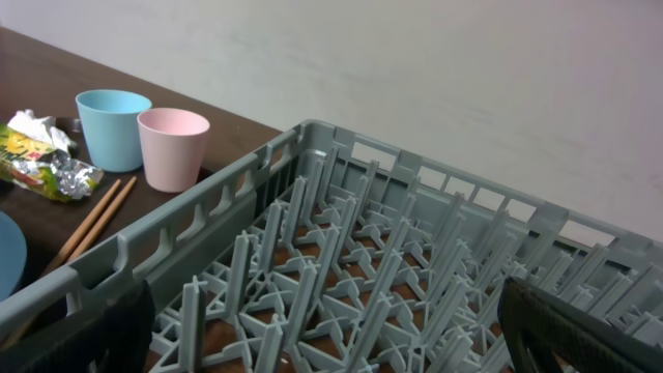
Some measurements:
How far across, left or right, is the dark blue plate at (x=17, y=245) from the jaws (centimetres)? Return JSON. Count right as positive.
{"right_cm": -22.3}

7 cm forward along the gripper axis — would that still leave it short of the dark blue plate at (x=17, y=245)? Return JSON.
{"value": true}

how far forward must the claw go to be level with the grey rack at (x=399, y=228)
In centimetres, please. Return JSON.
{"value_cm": 24.3}

